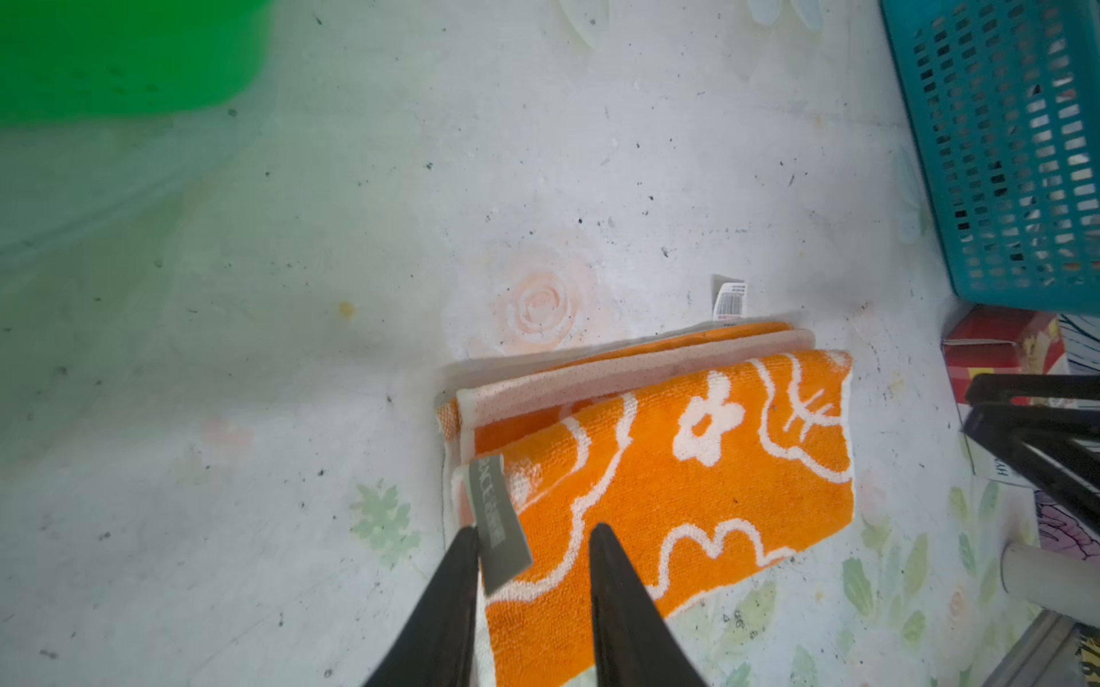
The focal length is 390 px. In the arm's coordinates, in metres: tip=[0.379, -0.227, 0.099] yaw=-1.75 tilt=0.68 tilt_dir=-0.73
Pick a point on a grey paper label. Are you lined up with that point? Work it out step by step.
Grey paper label: pixel (506, 552)
Going straight down, the gripper lands at: (460, 475)
Gap right in the image ≈ -0.009 m (as if seen from straight overhead; perspective puts the point's pixel right of the landing spot)
Gap up in the image ≈ 0.004 m
Image right, in the arm's axes = (cos(yaw), sin(yaw)) = (cos(-1.75), sin(-1.75)) = (-0.178, -0.984)
Image up, in the arm's axes = (-sin(yaw), cos(yaw)) = (0.984, -0.178)
Move = gap right · image right + gap up · image up = -0.009 · (-0.178, -0.984) + 0.004 · (0.984, -0.178) = (0.006, 0.008) m
New position = tip + move = (0.379, -0.227) + (0.006, 0.008) = (0.385, -0.219) m
Length of the move = √(0.006² + 0.008²) = 0.010 m
Lined up (within 0.02 m)? 0.010 < 0.02, so yes
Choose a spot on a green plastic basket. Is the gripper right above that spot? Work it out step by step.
Green plastic basket: pixel (93, 58)
Going straight down, the gripper lands at: (460, 475)
Gap right in the image ≈ -0.124 m
Gap up in the image ≈ 0.136 m
Image right, in the arm's axes = (cos(yaw), sin(yaw)) = (cos(-1.75), sin(-1.75)) = (-0.178, -0.984)
Image up, in the arm's axes = (-sin(yaw), cos(yaw)) = (0.984, -0.178)
Move = gap right · image right + gap up · image up = -0.124 · (-0.178, -0.984) + 0.136 · (0.984, -0.178) = (0.156, 0.098) m
New position = tip + move = (0.379, -0.227) + (0.156, 0.098) = (0.535, -0.129) m
Length of the move = √(0.156² + 0.098²) = 0.184 m
Lined up (within 0.02 m)? 0.184 ≥ 0.02, so no
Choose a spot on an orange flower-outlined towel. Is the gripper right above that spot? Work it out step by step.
Orange flower-outlined towel: pixel (708, 461)
Going straight down, the gripper lands at: (460, 475)
Gap right in the image ≈ 0.134 m
Gap up in the image ≈ -0.004 m
Image right, in the arm's axes = (cos(yaw), sin(yaw)) = (cos(-1.75), sin(-1.75)) = (-0.178, -0.984)
Image up, in the arm's axes = (-sin(yaw), cos(yaw)) = (0.984, -0.178)
Move = gap right · image right + gap up · image up = 0.134 · (-0.178, -0.984) + (-0.004) · (0.984, -0.178) = (-0.028, -0.131) m
New position = tip + move = (0.379, -0.227) + (-0.028, -0.131) = (0.351, -0.358) m
Length of the move = √((-0.028)² + (-0.131)²) = 0.134 m
Lined up (within 0.02 m)? 0.134 ≥ 0.02, so no
